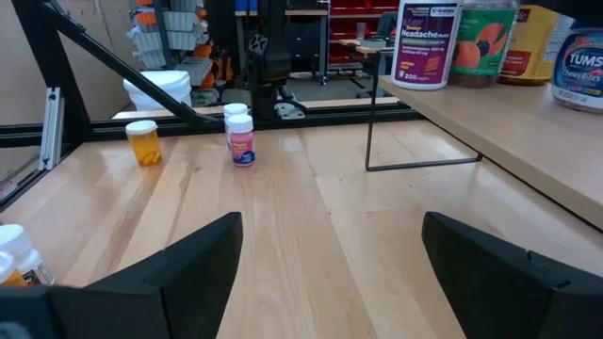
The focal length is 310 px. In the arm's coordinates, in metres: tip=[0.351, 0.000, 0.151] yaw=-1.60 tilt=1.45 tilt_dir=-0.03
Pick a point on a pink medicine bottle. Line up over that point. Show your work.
Pink medicine bottle: at (239, 122)
Spot straight below the gripper: below the image
Offset right in the image: about -0.107 m
Offset up in the image: about 0.358 m
Image right, in the arm's axes = (cos(yaw), sin(yaw)) = (cos(-1.60), sin(-1.60)) = (-0.029, -1.000)
Image up, in the arm's axes = (-sin(yaw), cos(yaw)) = (1.000, -0.029)
Move = offset right * image right + offset up * image up = -0.107 * (-0.029, -1.000) + 0.358 * (1.000, -0.029) = (0.361, 0.097) m
Goal = tip + move = (0.351, 0.000) + (0.361, 0.097) = (0.712, 0.097) m
Length of the move = sqrt(0.361^2 + 0.097^2) = 0.374 m
Lined up before moving (within 0.02 m)? 0.374 >= 0.02, so no
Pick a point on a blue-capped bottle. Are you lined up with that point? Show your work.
Blue-capped bottle: at (577, 86)
Spot straight below the gripper: below the image
Offset right in the image: about 0.242 m
Offset up in the image: about 0.193 m
Image right, in the arm's axes = (cos(yaw), sin(yaw)) = (cos(-1.60), sin(-1.60)) = (-0.029, -1.000)
Image up, in the arm's axes = (-sin(yaw), cos(yaw)) = (1.000, -0.029)
Move = offset right * image right + offset up * image up = 0.242 * (-0.029, -1.000) + 0.193 * (1.000, -0.029) = (0.186, -0.248) m
Goal = tip + move = (0.351, 0.000) + (0.186, -0.248) = (0.537, -0.248) m
Length of the move = sqrt(0.186^2 + (-0.248)^2) = 0.310 m
Lined up (within 0.02 m)? 0.310 >= 0.02, so no
